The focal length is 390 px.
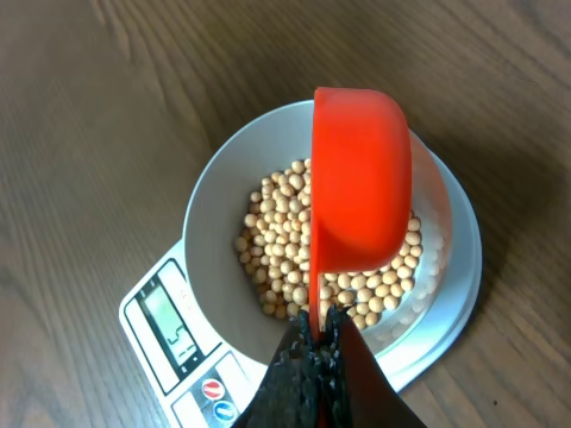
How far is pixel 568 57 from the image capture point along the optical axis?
221 mm

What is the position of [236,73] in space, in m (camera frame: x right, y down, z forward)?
(-0.039, -0.113, 0.310)

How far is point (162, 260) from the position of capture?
0.263 meters

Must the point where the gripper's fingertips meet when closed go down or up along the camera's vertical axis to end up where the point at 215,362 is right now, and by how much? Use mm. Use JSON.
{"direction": "down", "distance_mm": 53}

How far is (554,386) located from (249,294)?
0.161 metres

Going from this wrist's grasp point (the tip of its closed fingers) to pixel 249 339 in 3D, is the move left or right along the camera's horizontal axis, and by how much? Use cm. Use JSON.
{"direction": "left", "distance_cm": 2.2}

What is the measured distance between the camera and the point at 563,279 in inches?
7.62

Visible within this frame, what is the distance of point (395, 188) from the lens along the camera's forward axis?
0.107 meters

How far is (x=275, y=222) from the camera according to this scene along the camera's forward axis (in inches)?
7.97

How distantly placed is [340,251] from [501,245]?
148 mm

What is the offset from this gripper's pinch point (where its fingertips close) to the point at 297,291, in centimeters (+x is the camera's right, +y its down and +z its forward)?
(0.0, 0.4, 9.8)

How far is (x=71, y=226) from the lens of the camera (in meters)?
0.330

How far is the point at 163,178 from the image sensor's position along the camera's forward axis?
308 millimetres

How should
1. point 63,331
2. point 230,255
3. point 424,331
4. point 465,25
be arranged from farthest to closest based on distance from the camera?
point 63,331 → point 465,25 → point 230,255 → point 424,331

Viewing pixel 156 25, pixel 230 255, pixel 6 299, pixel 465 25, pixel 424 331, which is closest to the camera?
pixel 424 331

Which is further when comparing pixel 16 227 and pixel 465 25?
pixel 16 227

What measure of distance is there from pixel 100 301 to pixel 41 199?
122 millimetres

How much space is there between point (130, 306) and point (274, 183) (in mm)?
139

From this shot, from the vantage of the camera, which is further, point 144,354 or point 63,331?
point 63,331

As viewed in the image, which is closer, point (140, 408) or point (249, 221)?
point (249, 221)

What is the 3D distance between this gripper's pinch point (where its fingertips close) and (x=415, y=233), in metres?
0.108

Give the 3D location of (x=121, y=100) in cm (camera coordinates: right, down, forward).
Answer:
(-14.4, -10.1, 34.9)

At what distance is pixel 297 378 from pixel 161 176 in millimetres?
266

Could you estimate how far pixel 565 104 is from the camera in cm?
21.5

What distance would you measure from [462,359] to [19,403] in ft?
1.041

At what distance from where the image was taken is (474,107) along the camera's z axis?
0.234m

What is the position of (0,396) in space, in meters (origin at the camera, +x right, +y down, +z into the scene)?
(-0.218, 0.140, 0.310)
